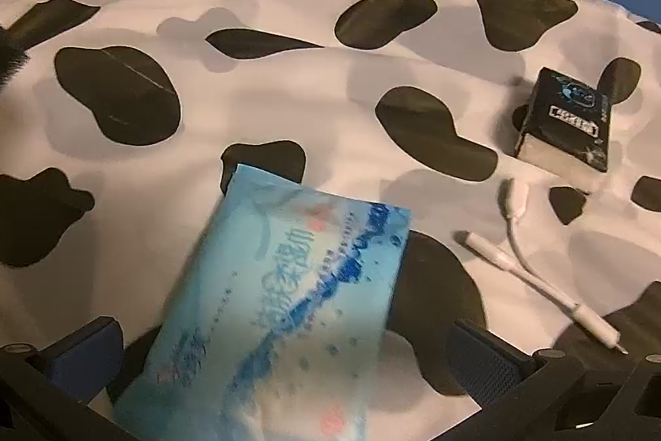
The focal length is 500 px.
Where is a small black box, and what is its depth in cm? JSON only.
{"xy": [566, 121], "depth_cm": 23.0}
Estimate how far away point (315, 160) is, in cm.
22.9
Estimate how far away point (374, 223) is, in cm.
19.8
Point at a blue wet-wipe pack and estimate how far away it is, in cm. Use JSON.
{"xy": [261, 360], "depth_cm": 15.0}
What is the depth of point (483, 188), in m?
0.224
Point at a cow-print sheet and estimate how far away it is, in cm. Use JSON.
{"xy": [195, 37], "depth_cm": 27.4}
